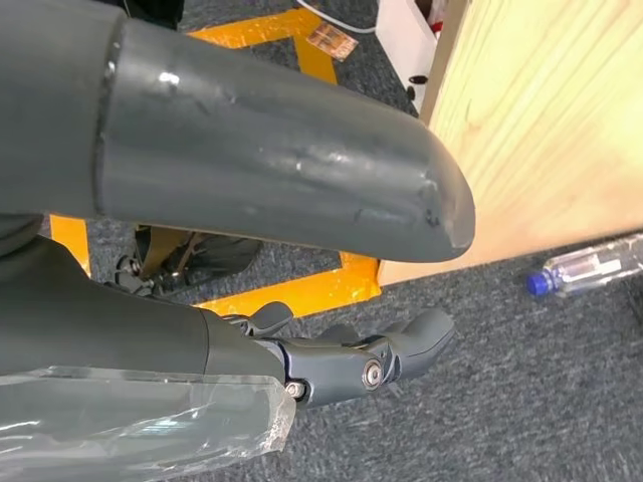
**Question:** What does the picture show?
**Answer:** Dark grey robot fingers are seen above a grey carpet with orange tape, beside a light wooden surface and a clear plastic bottle.

**Question:** Is pixel (493, 417) in excess of 40 centimetres from the lens?
**Answer:** yes

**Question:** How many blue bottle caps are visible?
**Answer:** There is one blue bottle cap.

**Question:** How much distance separates the camera from the bottle at (603, 264)? No need to be exact.
**Answer:** The depth is 59 centimetres.

**Question:** Please determine how far apart the bottle at (603, 264) and pixel (134, 280) are. No need to be exact.
**Answer:** I get 66 centimetres.

**Question:** Distance of pixel (640, 201) from the lens? No need to be exact.
**Answer:** The camera is 47 centimetres from pixel (640, 201).

